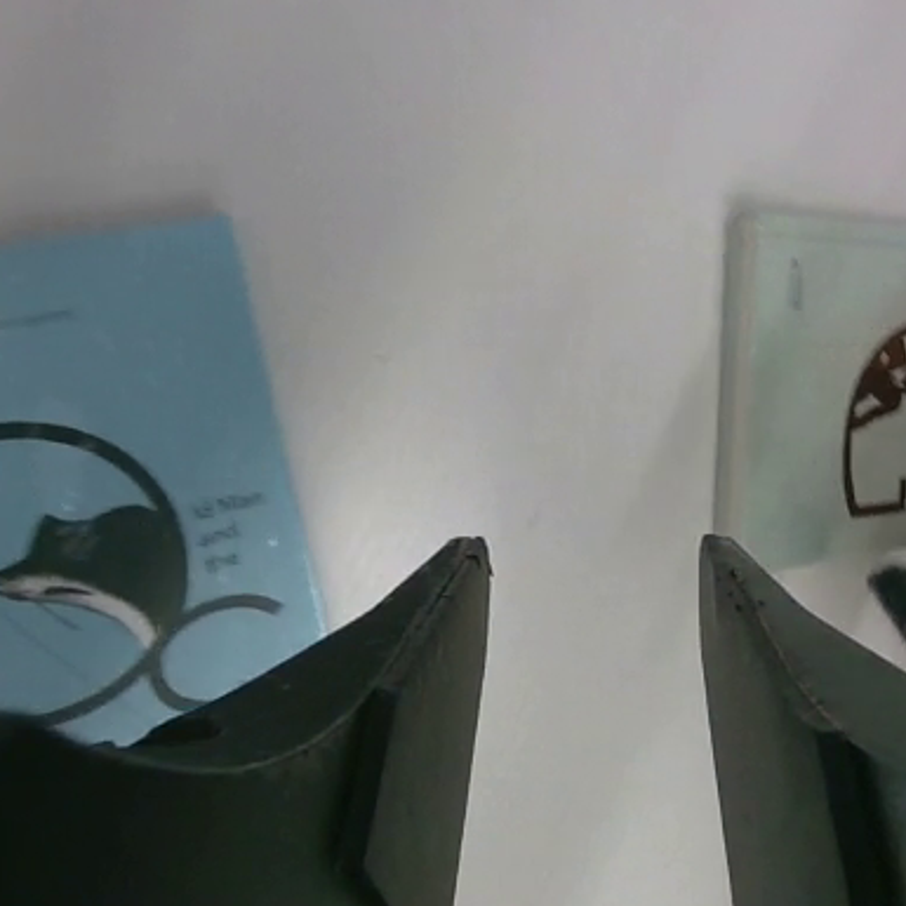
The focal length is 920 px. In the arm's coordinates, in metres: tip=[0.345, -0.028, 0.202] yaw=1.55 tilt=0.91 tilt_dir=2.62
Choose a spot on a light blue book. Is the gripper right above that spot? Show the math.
Light blue book: pixel (62, 518)
Where the gripper would land: (302, 452)
Error right in the image ≈ -0.072 m
Error up in the image ≈ -0.014 m
Image right, in the arm's axes = (cos(yaw), sin(yaw)) = (cos(1.55), sin(1.55)) = (0.021, 1.000)
Image up, in the arm's axes = (-sin(yaw), cos(yaw)) = (-1.000, 0.021)
Move = error right * image right + error up * image up = -0.072 * (0.021, 1.000) + (-0.014) * (-1.000, 0.021) = (0.012, -0.072) m
New position = tip + move = (0.345, -0.028) + (0.012, -0.072) = (0.357, -0.100) m
Length of the move = sqrt(0.012^2 + (-0.072)^2) = 0.073 m
Lined up (within 0.02 m)? 0.073 >= 0.02, so no
